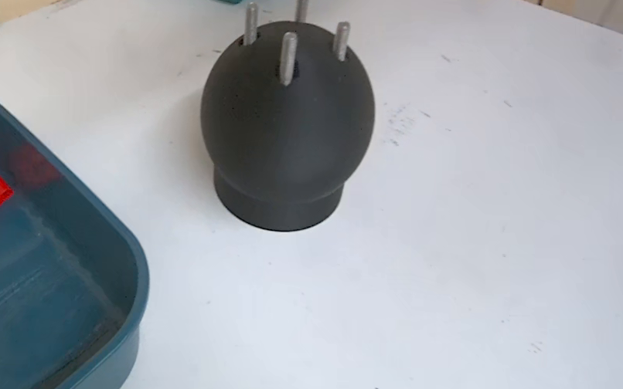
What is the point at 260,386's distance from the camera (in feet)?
0.976

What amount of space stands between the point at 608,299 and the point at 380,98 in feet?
0.722

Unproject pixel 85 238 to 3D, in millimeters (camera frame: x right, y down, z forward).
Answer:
(-143, 27, 304)

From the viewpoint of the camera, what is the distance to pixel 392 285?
0.360 meters

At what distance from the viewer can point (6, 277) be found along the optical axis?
0.308 metres

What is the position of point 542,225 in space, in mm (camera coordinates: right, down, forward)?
(155, 19, 417)

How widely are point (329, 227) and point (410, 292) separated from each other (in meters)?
0.066

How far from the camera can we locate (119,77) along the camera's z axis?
472 millimetres

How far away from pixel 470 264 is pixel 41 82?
0.394 metres

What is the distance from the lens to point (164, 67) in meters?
0.491

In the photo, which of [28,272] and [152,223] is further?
[152,223]

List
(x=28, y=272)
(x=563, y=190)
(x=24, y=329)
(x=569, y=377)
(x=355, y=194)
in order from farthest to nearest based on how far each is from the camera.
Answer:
(x=563, y=190) → (x=355, y=194) → (x=569, y=377) → (x=28, y=272) → (x=24, y=329)

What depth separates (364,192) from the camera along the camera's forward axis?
41.3 cm

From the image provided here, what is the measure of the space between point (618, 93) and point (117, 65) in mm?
466

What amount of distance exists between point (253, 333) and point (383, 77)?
0.292m

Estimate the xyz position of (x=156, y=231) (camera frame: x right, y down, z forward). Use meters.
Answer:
(-0.112, 0.025, 0.356)

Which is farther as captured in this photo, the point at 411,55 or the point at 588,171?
the point at 411,55

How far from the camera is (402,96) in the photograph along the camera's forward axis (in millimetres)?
504

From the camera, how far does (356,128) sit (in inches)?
13.17

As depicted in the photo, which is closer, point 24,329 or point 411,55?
point 24,329

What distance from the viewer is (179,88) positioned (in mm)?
471

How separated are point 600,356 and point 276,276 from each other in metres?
0.188

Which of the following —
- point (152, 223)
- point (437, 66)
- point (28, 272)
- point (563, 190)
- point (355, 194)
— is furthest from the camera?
point (437, 66)
